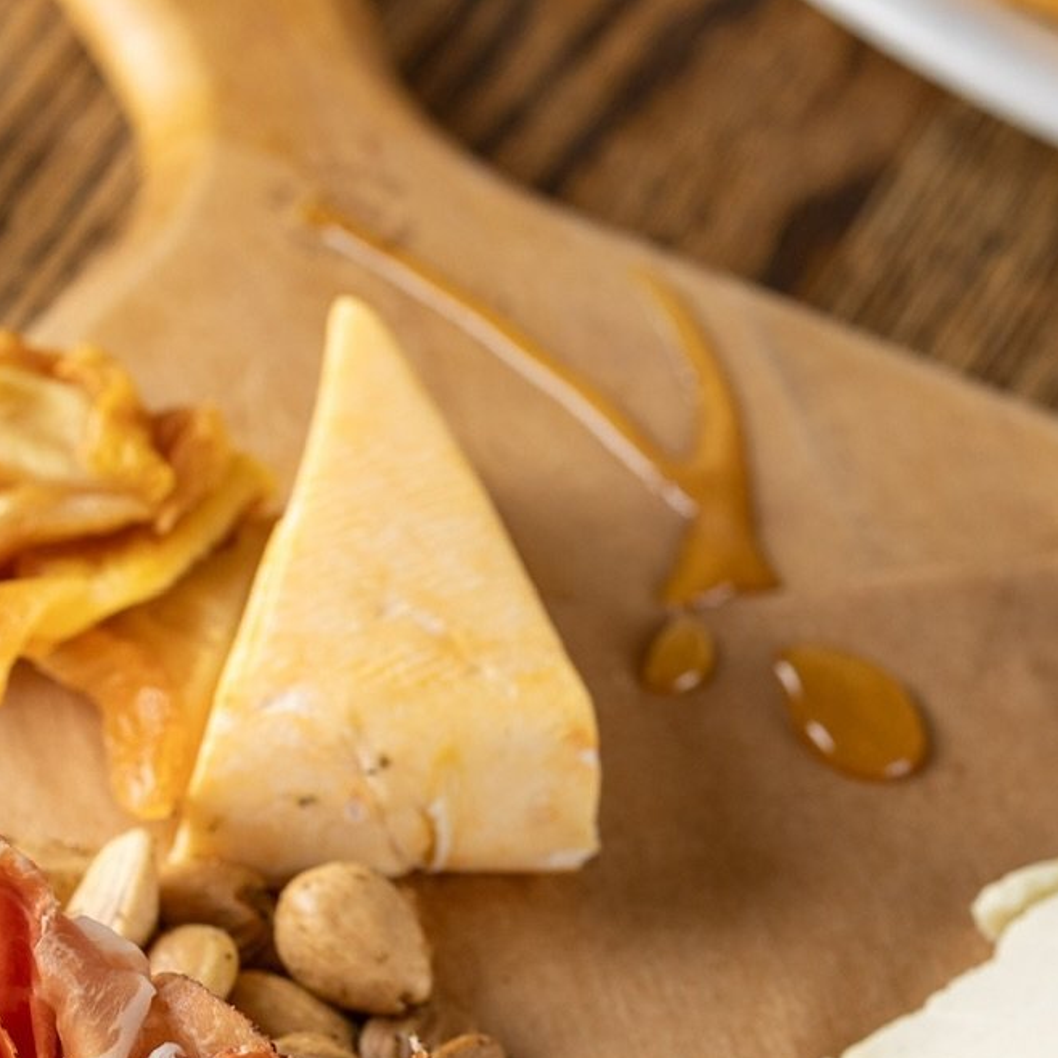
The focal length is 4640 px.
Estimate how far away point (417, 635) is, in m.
0.445
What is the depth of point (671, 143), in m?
0.554
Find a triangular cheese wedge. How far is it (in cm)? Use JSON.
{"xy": [393, 661], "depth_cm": 44.2}
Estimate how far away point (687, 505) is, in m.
0.489
